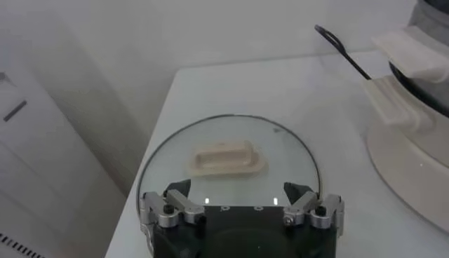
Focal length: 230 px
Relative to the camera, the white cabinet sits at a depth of 52.2 centimetres.
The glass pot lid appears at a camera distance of 36.2 centimetres.
